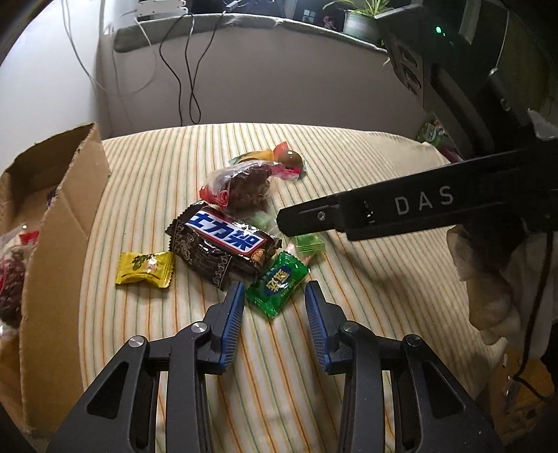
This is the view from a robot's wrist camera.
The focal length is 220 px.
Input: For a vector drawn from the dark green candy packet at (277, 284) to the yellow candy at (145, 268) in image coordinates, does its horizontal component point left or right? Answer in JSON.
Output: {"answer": "left"}
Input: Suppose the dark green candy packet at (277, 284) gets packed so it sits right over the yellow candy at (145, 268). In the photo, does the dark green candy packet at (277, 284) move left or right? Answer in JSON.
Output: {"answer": "left"}
